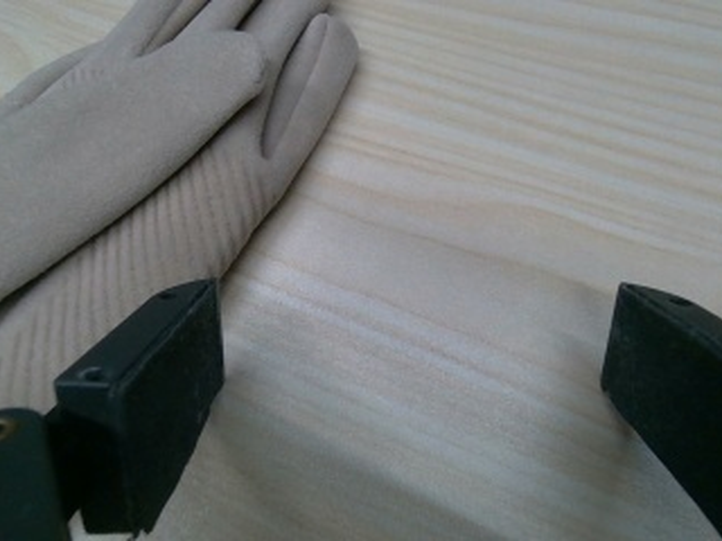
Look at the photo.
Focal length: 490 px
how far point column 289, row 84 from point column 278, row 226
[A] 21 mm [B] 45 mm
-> B
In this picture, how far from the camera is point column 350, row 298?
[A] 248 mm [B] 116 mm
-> B
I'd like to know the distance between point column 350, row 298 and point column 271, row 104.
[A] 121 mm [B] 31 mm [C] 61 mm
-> C
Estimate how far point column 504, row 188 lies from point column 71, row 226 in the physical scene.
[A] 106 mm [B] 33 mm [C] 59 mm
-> A
